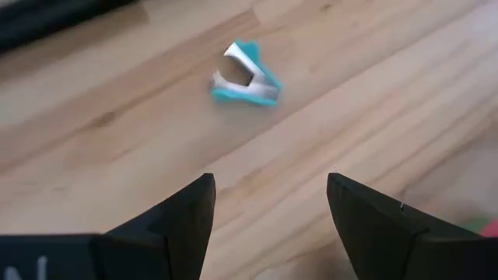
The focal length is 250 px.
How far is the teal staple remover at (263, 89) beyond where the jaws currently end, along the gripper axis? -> Close to 10.4 centimeters.
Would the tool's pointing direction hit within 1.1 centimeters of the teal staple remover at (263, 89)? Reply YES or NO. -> NO
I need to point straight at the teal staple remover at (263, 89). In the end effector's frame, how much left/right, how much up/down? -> You'd move 0.1 centimeters left and 2.7 centimeters up.
